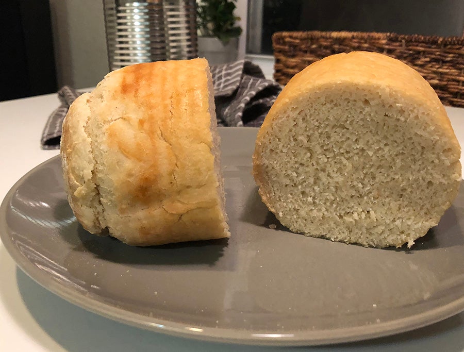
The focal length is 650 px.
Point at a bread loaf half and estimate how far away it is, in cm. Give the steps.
Pixel: (358, 152)
Edges: (259, 133), (460, 173)
Size in pixels = √((460 − 259)² + (173 − 133)²) = 205 px
True size ≈ 9.5 cm
Distance from the camera = focal length × true size / size in pixels = 650 × 9.5 / 205 = 30.1 cm
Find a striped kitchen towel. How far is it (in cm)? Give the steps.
Pixel: (228, 99)
Edges: (47, 121), (280, 88)
Size in pixels = √((280 − 47)² + (121 − 88)²) = 235 px
True size ≈ 17.9 cm
Distance from the camera = focal length × true size / size in pixels = 650 × 17.9 / 235 = 49.5 cm
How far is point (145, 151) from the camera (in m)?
0.274
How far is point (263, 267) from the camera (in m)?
0.283
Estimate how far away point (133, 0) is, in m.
0.536
